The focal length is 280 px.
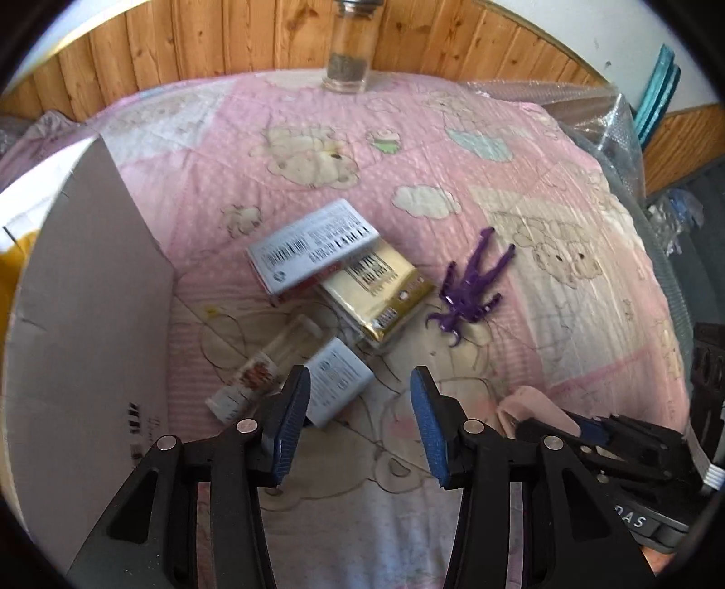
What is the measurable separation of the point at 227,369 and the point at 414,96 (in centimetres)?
45.6

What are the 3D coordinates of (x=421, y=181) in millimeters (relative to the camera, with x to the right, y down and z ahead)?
(61, -116, 250)

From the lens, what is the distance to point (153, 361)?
126 mm

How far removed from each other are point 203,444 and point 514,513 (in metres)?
0.198

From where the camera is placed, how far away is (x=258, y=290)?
176 mm

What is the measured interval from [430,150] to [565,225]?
0.634 ft

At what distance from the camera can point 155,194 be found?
0.201 m

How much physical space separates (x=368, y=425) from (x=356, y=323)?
0.060 meters

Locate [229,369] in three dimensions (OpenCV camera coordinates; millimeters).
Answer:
(-77, 41, 152)

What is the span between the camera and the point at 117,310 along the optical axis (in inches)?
3.70

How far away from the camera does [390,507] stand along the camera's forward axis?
129 millimetres

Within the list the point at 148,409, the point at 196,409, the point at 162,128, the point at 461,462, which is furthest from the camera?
the point at 162,128

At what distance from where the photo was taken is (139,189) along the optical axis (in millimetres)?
201

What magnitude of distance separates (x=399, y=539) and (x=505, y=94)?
761mm

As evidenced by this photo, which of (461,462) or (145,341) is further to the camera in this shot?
(145,341)

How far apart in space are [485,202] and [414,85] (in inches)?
12.07

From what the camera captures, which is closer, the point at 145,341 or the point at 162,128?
the point at 145,341

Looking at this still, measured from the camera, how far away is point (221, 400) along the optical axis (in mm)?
136

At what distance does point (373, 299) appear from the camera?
159mm

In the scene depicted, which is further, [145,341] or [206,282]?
[206,282]

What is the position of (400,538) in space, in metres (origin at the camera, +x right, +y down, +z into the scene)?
(0.025, 0.141, 0.120)

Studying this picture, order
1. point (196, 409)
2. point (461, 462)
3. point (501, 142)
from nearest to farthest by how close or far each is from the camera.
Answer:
point (461, 462), point (196, 409), point (501, 142)

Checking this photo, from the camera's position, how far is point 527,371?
18.0 cm
